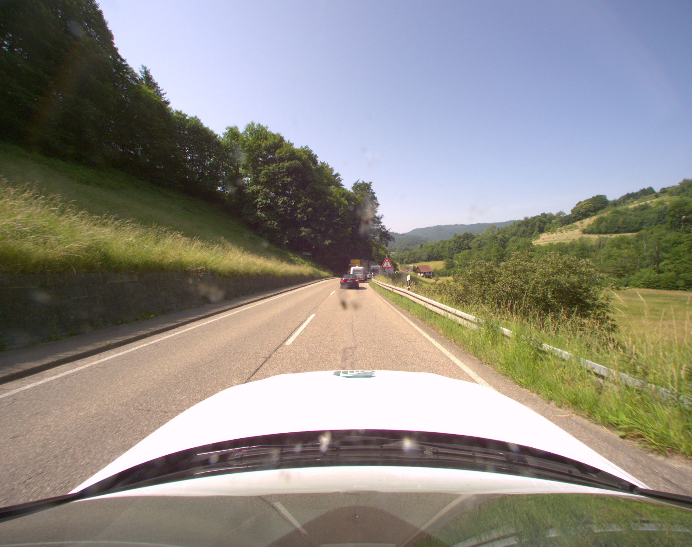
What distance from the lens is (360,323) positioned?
302 inches

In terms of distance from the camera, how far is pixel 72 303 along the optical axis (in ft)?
20.8

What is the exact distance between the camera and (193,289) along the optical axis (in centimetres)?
1125

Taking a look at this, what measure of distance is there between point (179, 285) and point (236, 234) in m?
39.5

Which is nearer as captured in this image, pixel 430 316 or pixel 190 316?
pixel 430 316

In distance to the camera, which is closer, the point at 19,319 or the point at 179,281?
the point at 19,319

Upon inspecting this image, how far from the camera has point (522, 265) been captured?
12.4 m

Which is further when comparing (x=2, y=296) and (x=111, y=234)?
(x=111, y=234)

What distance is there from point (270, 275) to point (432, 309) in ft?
56.0

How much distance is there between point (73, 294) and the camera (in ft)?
21.1

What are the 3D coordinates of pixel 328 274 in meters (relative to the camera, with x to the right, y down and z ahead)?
(-4.57, 0.41, 52.20)

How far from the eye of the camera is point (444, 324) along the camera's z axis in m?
6.05

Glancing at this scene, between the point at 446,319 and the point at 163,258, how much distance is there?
10.1 meters

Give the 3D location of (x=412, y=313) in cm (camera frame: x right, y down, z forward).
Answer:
(214, 145, 905)

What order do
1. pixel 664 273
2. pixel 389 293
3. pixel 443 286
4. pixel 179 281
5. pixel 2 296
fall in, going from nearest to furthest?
pixel 2 296
pixel 179 281
pixel 443 286
pixel 389 293
pixel 664 273

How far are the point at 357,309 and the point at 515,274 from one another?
8112mm

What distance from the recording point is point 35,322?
5.55 m

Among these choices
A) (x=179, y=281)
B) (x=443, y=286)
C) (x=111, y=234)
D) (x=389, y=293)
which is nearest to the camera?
(x=111, y=234)

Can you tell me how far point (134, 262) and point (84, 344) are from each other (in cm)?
375

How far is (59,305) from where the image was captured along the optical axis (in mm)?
6042

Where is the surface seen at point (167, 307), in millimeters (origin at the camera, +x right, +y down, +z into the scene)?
(-6706, 1273, 9452)

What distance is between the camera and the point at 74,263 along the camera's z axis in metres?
6.53

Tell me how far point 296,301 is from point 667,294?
88269mm
